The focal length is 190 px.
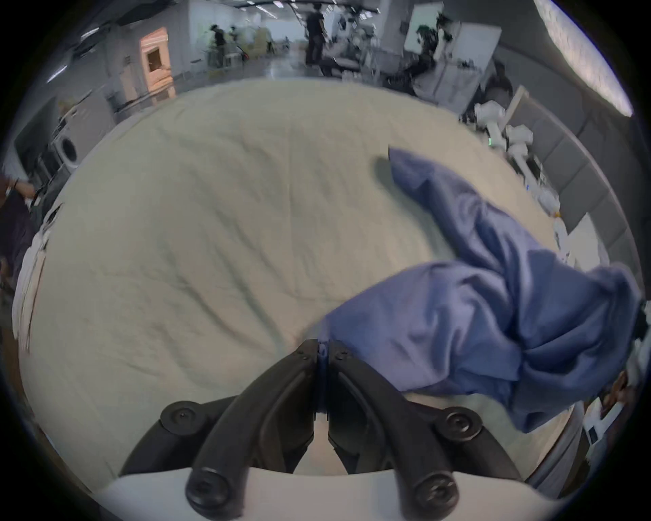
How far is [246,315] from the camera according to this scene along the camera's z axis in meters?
0.14

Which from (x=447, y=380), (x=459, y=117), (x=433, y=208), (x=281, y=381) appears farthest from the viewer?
(x=459, y=117)

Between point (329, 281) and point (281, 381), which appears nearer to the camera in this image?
point (281, 381)

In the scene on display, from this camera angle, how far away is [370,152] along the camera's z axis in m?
0.27

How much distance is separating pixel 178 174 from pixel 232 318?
217 millimetres

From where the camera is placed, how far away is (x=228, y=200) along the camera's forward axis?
0.18 m

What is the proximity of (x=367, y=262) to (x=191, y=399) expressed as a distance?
19.0 centimetres

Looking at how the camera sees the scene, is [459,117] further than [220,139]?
Yes

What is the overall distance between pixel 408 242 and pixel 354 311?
10.1 centimetres

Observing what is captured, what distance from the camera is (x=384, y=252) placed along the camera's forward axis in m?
0.18

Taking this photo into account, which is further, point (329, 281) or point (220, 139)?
point (220, 139)

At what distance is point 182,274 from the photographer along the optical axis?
13.9 cm

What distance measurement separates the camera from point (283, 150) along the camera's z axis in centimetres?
23.6

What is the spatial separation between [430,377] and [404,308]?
0.216 feet

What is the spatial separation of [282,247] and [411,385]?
16.0 cm

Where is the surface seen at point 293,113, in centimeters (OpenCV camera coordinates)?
(-6.5, -29.5, 30.7)

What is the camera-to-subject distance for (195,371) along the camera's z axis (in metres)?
0.11

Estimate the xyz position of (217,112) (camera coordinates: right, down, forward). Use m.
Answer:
(-0.244, -0.334, 0.299)

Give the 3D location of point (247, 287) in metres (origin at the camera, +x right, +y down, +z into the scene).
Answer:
(-0.063, 0.021, 0.145)

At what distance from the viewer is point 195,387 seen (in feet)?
0.33

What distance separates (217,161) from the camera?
0.692ft

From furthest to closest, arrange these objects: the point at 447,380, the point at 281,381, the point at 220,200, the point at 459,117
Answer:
the point at 459,117
the point at 220,200
the point at 447,380
the point at 281,381

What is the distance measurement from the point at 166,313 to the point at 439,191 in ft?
1.01
